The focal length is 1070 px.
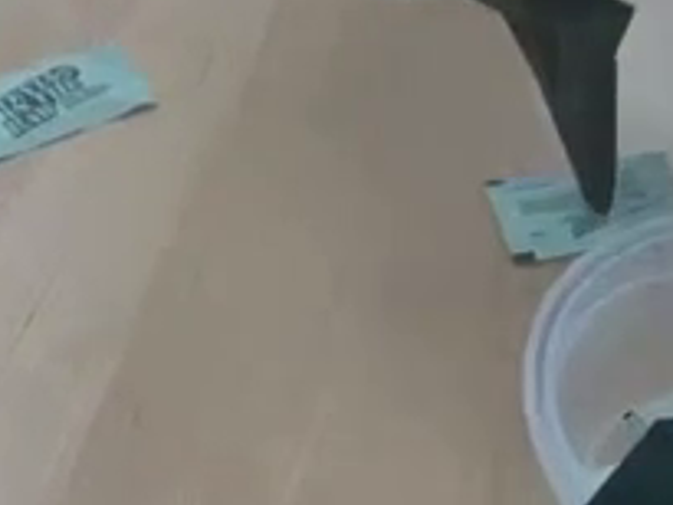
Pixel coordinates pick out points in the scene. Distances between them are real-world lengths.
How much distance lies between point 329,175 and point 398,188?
0.072 ft

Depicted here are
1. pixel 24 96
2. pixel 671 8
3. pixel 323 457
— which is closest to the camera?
pixel 323 457

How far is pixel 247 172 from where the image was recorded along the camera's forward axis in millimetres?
347

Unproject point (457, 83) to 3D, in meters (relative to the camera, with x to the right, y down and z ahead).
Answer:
(0.043, -0.059, 0.374)

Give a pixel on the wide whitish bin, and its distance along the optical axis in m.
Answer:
(553,372), 0.235 m

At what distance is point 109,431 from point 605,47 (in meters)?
0.17

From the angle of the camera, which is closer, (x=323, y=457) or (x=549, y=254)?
(x=323, y=457)

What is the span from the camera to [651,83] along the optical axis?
37.3 centimetres

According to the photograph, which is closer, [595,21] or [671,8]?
[595,21]

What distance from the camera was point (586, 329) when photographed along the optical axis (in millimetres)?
247

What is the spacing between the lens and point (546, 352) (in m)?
0.24

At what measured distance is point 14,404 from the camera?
0.966ft

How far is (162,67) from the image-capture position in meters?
0.38

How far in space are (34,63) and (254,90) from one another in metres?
0.07

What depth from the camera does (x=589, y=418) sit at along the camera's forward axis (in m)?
0.26

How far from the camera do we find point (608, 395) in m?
0.27

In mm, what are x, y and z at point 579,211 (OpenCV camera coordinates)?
(77, -13, 332)
